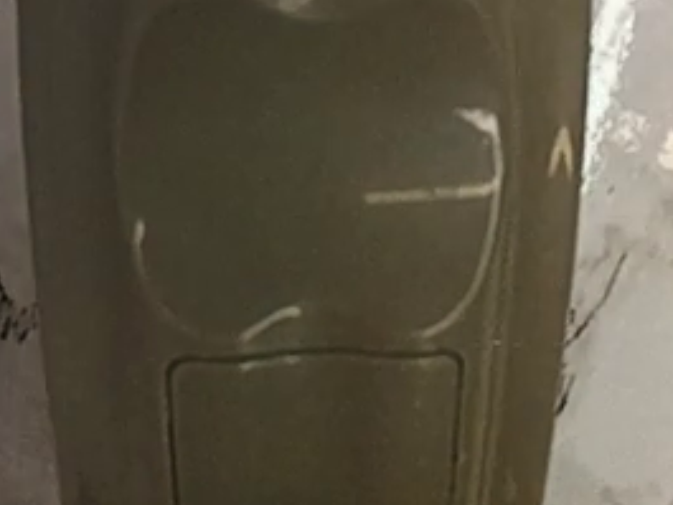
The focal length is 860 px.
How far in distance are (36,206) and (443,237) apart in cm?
3.3

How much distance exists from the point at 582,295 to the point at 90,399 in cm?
6.8

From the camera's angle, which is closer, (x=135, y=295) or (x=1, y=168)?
(x=135, y=295)

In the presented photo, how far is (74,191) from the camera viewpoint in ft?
0.21

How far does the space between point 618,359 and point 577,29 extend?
6.1cm

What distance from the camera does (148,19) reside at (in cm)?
6.0

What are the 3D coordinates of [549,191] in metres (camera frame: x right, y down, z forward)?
(0.018, -0.005, 0.070)

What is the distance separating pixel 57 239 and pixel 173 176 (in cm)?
1.2

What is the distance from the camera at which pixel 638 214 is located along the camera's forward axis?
0.361ft

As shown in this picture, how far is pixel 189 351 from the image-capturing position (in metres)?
0.07

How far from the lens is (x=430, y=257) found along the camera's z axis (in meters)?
0.07

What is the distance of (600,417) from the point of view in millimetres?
118

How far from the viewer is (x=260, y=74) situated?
0.204ft

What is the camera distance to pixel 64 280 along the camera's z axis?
6.8cm

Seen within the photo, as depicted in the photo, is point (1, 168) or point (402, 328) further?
point (1, 168)

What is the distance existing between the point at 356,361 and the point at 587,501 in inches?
2.73

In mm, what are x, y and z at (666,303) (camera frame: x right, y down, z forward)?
(46, 8, 114)

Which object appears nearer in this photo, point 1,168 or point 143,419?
point 143,419

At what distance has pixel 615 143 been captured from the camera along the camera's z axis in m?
0.11

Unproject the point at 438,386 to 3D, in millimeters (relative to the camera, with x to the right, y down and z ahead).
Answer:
(8, 11, 71)
